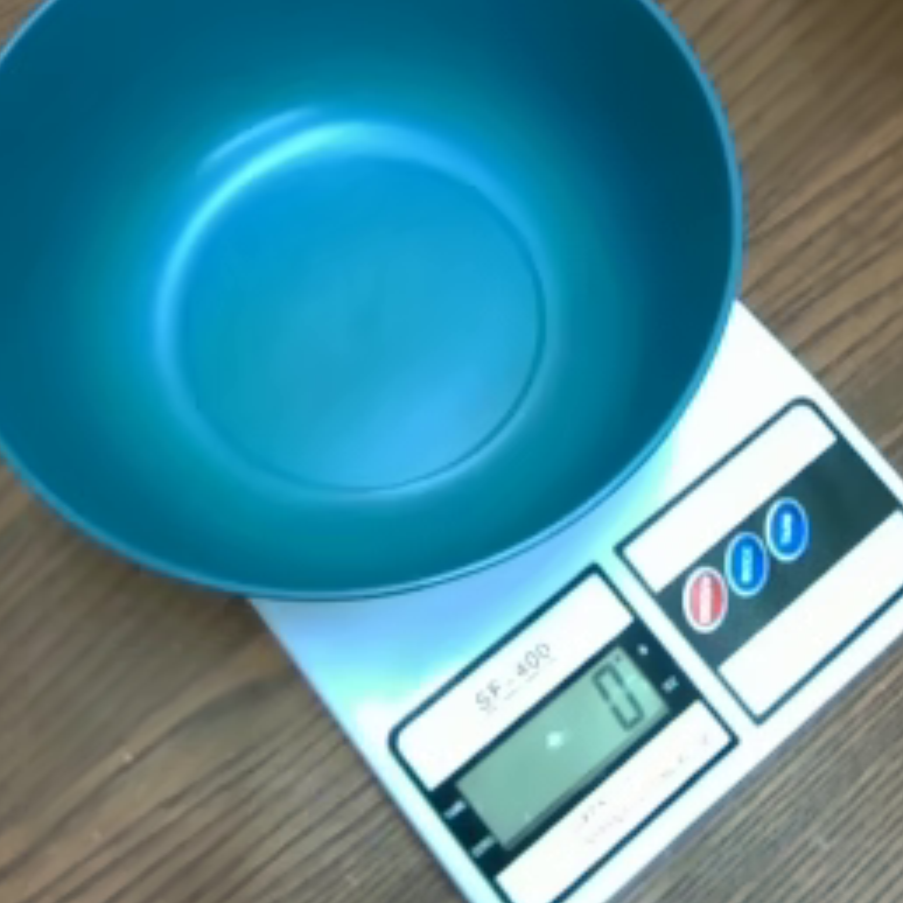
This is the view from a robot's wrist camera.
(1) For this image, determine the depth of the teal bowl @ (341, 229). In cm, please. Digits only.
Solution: 30.5
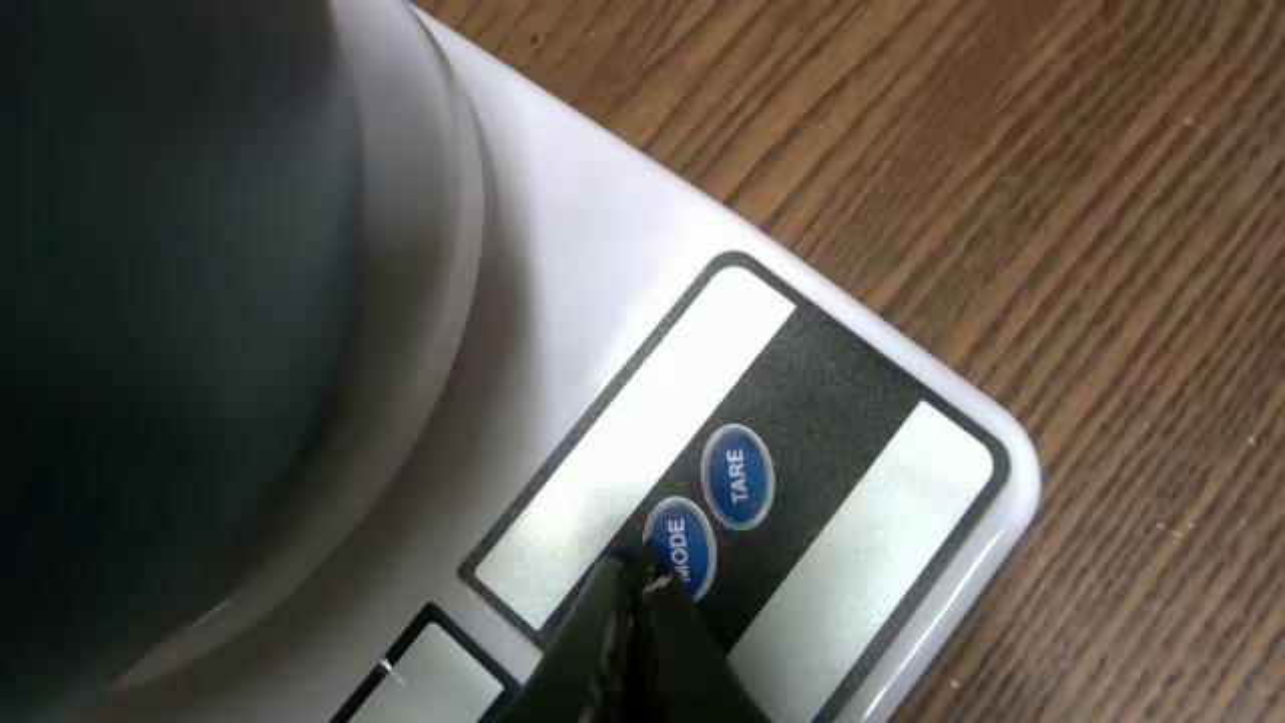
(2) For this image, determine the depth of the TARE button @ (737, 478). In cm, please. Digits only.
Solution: 10.0
